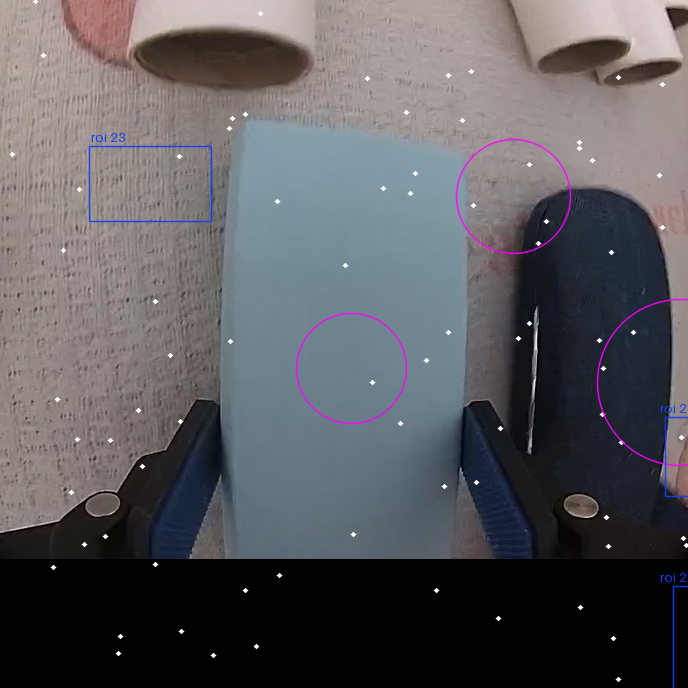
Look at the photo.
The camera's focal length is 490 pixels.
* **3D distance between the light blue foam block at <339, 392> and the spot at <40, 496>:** 9cm.
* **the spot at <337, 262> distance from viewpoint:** 11cm.
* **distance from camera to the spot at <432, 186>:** 11cm.
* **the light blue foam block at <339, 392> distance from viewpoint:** 10cm.
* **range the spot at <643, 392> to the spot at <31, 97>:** 21cm.
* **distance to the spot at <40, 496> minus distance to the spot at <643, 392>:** -3cm.
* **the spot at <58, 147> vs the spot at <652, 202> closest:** The spot at <58, 147>.
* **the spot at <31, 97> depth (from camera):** 11cm.
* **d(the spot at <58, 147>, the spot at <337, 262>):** 8cm.
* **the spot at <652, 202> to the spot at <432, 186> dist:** 15cm.
